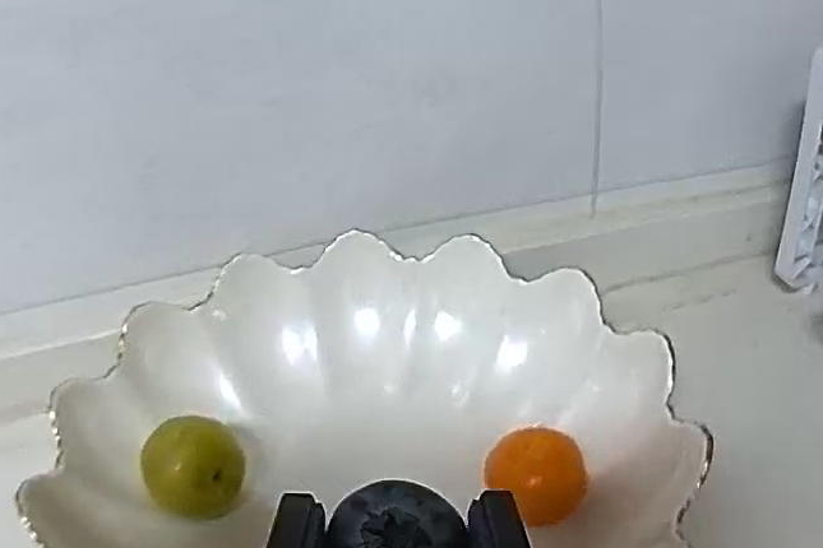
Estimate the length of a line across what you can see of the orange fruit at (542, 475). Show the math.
True size ≈ 4.5 cm
Edges: (503, 437), (576, 508)
Apparent size = √((576 − 503)² + (508 − 437)²) = 102 px
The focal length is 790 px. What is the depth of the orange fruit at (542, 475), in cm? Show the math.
Distance from the camera = focal length × true size ÷ apparent size = 790 × 4.5 ÷ 102 = 34.9 cm
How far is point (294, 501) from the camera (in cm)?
11.8
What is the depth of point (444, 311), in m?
0.41
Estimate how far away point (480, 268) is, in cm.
40.8
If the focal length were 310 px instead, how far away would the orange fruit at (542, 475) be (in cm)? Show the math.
Distance from the camera = focal length × true size ÷ apparent size = 310 × 4.5 ÷ 102 = 13.7 cm
